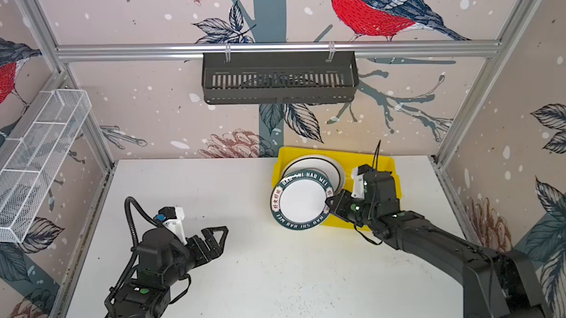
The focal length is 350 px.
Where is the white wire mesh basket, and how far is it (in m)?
(11, 202), 0.733 m
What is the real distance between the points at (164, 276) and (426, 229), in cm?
48.6
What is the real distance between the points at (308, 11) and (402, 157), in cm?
61.8
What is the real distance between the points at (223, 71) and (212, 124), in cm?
23.2
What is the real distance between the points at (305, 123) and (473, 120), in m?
0.539
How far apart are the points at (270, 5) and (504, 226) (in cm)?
87.2
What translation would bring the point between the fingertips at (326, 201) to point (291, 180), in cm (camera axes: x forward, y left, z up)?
6.6, 8.8, 5.6
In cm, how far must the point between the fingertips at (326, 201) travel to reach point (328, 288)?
23.4
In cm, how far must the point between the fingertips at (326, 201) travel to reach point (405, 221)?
28.5
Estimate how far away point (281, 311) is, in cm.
89.1
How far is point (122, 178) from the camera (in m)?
1.241
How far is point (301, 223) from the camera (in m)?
0.939
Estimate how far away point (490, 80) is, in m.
1.022
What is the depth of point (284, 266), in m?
0.980
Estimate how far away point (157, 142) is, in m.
1.240
